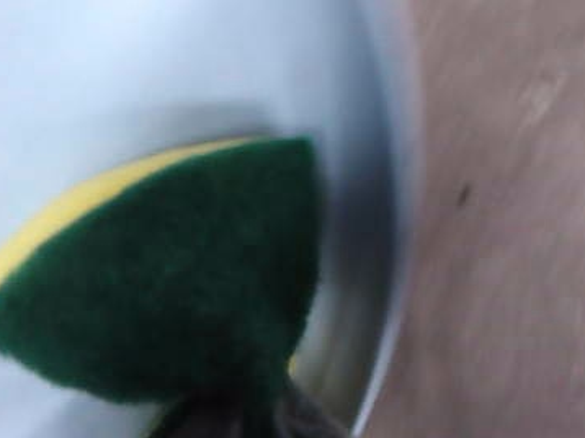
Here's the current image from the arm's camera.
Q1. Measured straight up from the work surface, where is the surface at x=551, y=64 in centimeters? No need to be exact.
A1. about 0 centimetres

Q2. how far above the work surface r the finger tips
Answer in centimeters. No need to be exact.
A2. about 8 centimetres

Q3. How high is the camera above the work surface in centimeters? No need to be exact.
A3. about 22 centimetres

